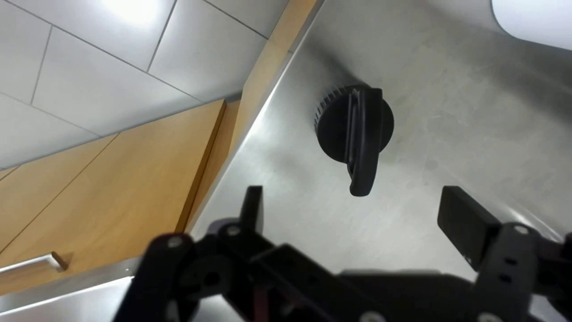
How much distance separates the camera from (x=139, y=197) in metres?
0.60

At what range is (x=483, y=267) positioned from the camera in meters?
0.09

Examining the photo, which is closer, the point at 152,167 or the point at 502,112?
the point at 502,112

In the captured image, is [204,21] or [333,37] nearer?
[333,37]

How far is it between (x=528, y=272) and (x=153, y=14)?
122.7 centimetres

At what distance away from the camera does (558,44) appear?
0.23 m

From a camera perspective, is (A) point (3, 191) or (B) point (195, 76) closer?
(A) point (3, 191)

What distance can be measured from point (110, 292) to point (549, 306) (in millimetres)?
591

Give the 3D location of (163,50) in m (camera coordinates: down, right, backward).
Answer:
(-0.386, -0.436, -1.137)

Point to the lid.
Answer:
[355,138]

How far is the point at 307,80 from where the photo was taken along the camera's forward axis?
11.44 inches

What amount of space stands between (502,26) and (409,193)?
0.18m

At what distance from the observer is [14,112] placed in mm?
1194

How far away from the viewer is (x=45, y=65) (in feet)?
3.70

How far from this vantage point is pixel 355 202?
0.36 m

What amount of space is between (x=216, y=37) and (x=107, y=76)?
1.364ft

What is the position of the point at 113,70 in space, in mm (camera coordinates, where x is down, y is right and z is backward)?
(-323, -618, -1156)

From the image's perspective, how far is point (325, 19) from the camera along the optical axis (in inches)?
10.53
